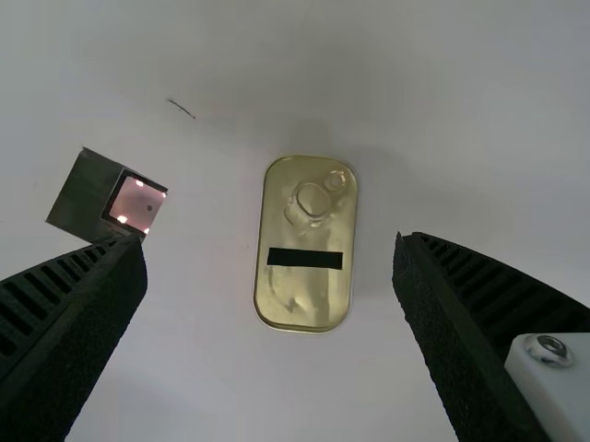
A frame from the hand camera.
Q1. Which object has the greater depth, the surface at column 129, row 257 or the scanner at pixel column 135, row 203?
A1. scanner at pixel column 135, row 203

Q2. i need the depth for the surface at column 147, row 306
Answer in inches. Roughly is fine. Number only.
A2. 10

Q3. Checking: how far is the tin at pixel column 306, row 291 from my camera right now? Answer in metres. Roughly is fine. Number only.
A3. 0.26

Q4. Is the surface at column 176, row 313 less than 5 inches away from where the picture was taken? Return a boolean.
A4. False

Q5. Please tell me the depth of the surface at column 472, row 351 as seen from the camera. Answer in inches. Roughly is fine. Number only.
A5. 3

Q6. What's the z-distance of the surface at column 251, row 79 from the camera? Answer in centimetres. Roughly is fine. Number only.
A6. 27

